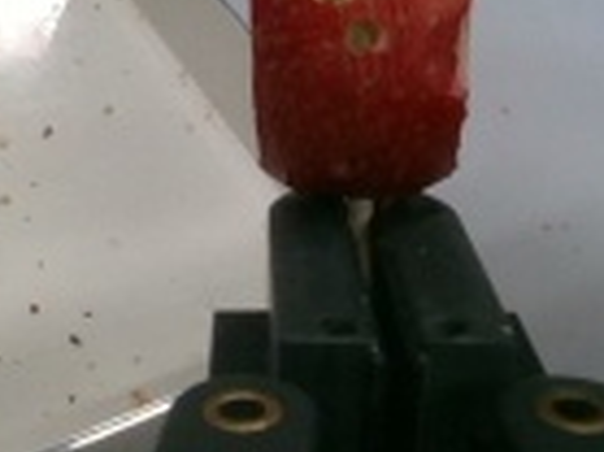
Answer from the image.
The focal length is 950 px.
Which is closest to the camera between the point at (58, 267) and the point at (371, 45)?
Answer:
the point at (371, 45)
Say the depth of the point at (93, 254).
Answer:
about 17.8 cm
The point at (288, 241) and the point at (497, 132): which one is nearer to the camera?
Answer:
the point at (288, 241)
